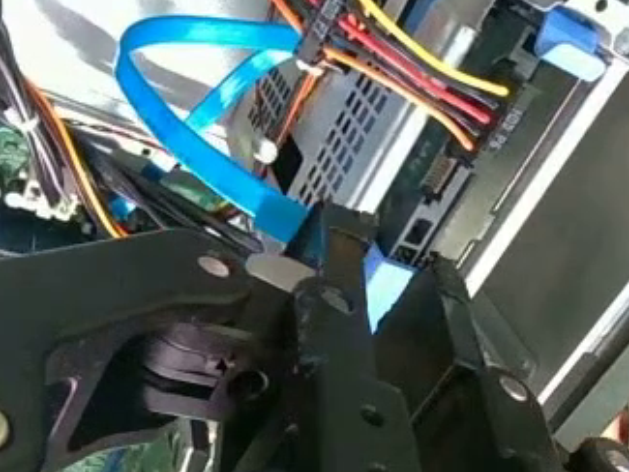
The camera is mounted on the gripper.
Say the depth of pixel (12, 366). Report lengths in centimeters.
7.5 centimeters

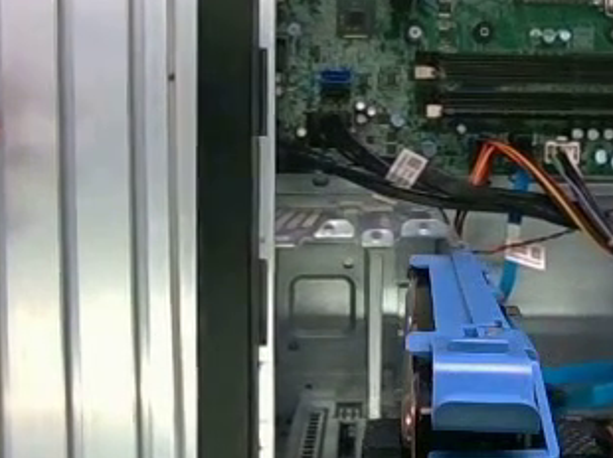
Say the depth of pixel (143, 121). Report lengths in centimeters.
46.0 centimeters

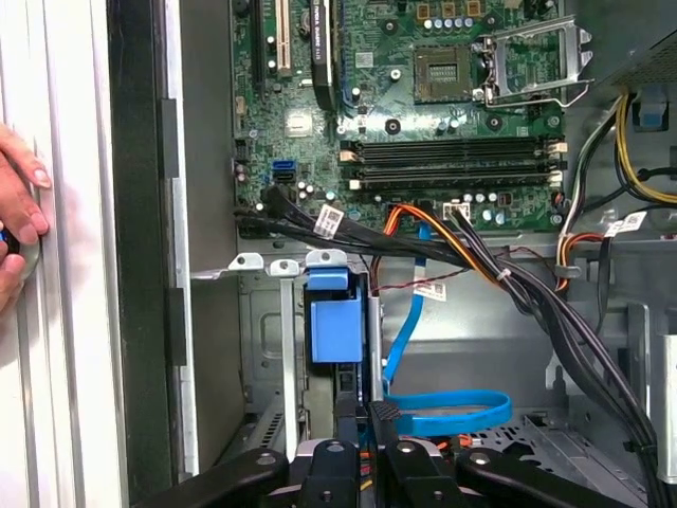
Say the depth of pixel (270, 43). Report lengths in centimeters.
31.1 centimeters

